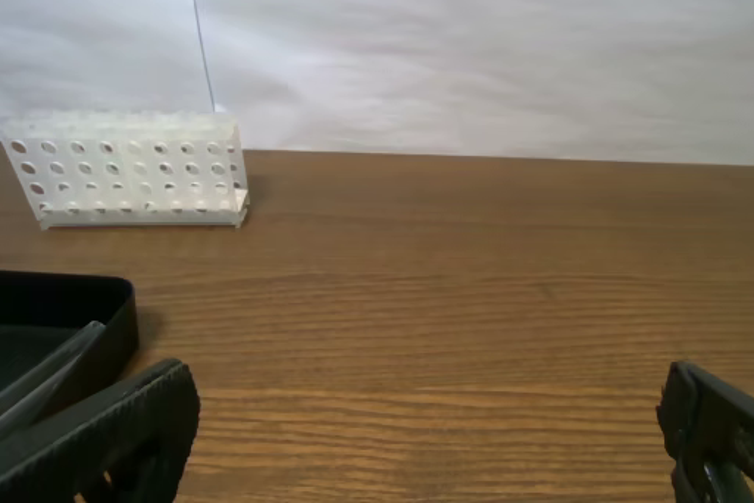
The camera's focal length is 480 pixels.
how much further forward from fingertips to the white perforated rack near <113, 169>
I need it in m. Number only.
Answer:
0.296
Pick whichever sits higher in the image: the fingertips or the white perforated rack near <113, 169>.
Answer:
the white perforated rack near <113, 169>
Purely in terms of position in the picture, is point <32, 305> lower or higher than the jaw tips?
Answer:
higher
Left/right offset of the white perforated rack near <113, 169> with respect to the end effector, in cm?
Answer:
left 29.5
